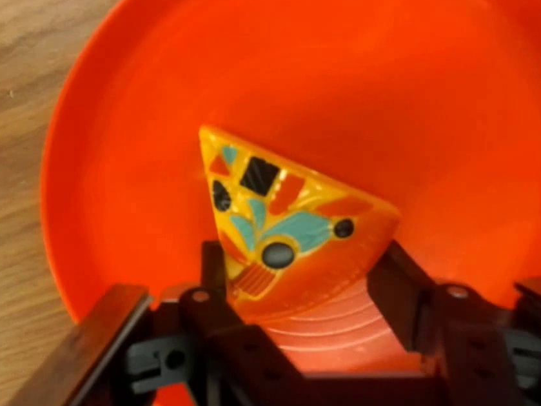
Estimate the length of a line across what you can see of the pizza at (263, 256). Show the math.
Physical size: about 5.2 cm
Edges: (242, 307), (303, 166)
Apparent size = sqrt((303 - 242)^2 + (307 - 166)^2) = 154 px
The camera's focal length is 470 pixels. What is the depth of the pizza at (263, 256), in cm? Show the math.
Distance = focal length * physical size / apparent size = 470 * 5.2 / 154 = 15.9 cm
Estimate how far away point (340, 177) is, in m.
0.174
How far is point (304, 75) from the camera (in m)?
0.163
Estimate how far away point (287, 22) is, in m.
0.155
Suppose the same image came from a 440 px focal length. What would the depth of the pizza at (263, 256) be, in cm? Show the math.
Distance = focal length * physical size / apparent size = 440 * 5.2 / 154 = 14.9 cm
